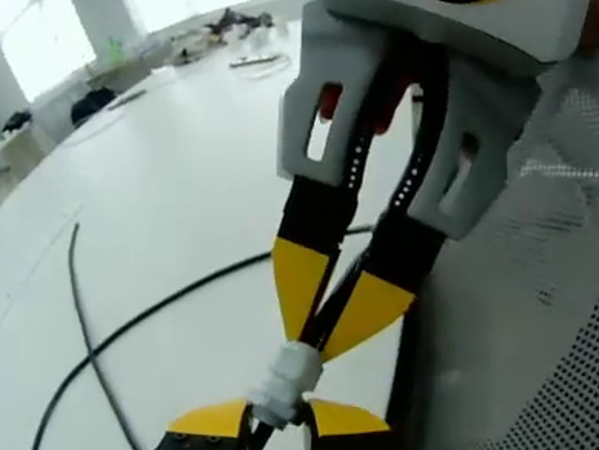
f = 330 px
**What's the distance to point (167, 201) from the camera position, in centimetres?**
45.2 centimeters

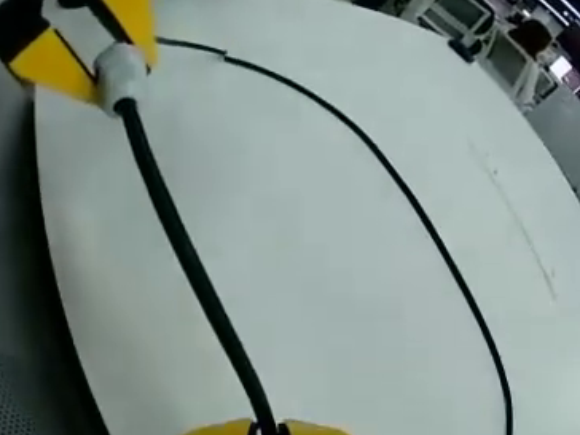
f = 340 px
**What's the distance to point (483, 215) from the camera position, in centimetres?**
39.6 centimeters

